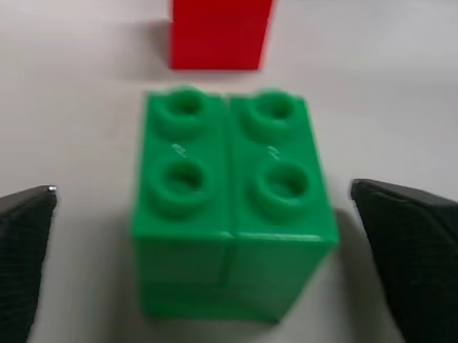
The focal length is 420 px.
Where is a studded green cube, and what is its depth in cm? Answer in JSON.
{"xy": [233, 226], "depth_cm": 6.6}
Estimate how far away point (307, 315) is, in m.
0.090
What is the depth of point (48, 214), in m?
0.091
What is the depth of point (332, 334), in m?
0.087
